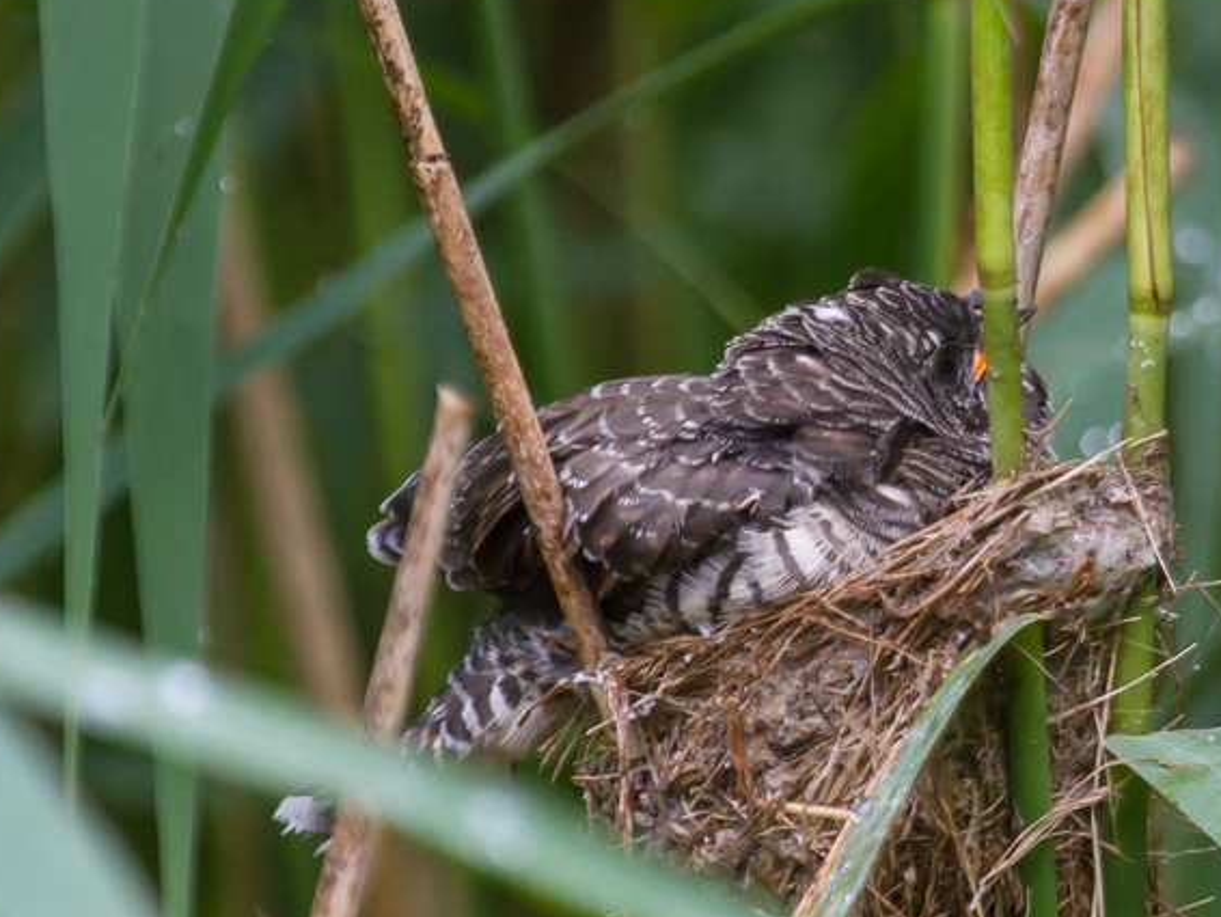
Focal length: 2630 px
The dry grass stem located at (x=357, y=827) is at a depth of forty-four centimetres.
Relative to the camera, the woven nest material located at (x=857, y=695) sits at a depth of fifty-one centimetres.
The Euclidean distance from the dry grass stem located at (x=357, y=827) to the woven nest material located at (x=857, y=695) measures eleven centimetres.
